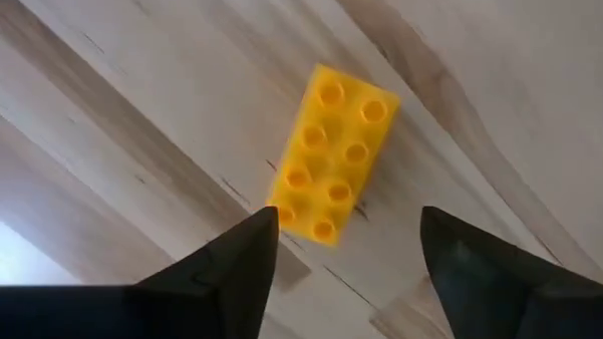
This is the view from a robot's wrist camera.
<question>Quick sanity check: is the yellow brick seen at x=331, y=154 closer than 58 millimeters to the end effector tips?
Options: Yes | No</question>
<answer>Yes</answer>
